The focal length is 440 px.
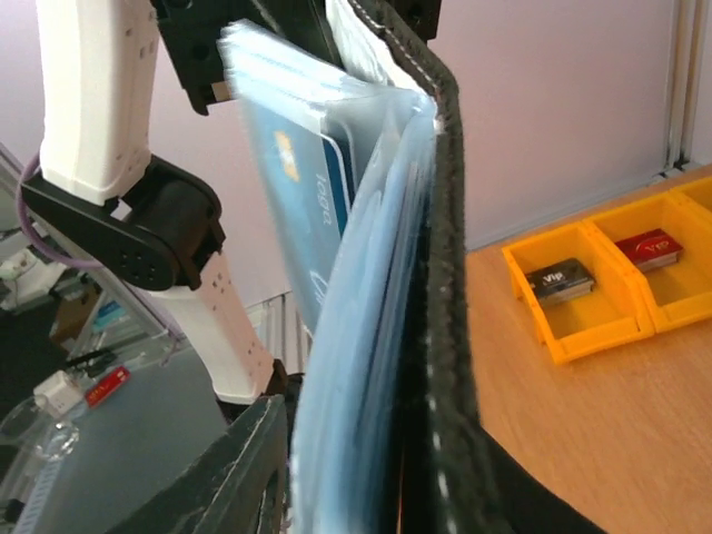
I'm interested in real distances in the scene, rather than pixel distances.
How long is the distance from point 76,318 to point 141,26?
1807 millimetres

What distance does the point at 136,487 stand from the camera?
2.133 ft

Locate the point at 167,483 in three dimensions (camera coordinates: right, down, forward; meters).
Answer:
(-0.272, 0.322, 0.635)

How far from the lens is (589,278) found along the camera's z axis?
609 mm

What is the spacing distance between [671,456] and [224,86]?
0.532m

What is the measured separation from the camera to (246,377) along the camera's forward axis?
0.478 meters

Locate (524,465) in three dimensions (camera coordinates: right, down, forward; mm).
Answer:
(191, 225, 484)

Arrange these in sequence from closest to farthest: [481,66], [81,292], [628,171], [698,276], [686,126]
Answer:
[698,276] → [481,66] → [686,126] → [628,171] → [81,292]

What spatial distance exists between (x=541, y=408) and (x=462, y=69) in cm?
48.9

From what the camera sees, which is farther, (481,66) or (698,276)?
(481,66)

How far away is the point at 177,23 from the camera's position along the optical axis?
0.463 feet

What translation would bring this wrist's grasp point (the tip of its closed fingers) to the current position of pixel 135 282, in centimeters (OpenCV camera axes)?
(-18.1, -1.9, 26.5)

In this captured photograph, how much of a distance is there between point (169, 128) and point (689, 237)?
0.744 m

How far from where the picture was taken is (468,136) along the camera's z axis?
71.9 centimetres

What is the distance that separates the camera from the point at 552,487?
45.8 centimetres

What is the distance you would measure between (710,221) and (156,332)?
0.938 m

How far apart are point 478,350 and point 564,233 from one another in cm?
20.9

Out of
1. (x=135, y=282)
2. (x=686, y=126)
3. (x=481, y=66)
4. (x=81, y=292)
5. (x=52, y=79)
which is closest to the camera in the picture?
(x=52, y=79)

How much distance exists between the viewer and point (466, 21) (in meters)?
0.614

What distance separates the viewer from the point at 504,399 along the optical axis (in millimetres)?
549

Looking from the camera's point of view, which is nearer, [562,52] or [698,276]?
[698,276]

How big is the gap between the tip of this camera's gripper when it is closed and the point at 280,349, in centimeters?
68.7

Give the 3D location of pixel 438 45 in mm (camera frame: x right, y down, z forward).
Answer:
(124, -316, 629)

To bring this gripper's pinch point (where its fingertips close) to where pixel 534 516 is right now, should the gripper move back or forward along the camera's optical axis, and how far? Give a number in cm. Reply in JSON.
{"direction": "back", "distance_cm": 4.5}

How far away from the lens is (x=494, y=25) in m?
0.622

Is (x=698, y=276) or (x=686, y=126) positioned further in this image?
(x=686, y=126)

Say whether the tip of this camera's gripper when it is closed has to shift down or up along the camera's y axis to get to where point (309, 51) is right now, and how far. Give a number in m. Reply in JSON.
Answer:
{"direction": "up", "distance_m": 0.090}
